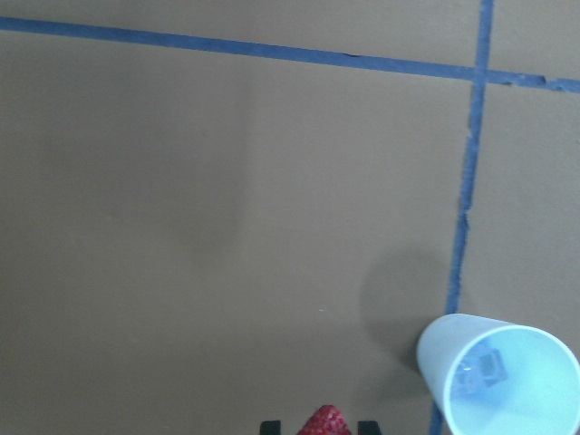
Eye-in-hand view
Input: What's the depth to pixel (516, 419)?
Output: It's about 259 millimetres away.
Input: Distance between pixel (256, 43) and pixel (459, 219) please
Output: They're about 198 millimetres apart.
Input: Estimate the real-world distance between pixel (53, 348) and pixel (461, 342).
Output: Around 279 millimetres.
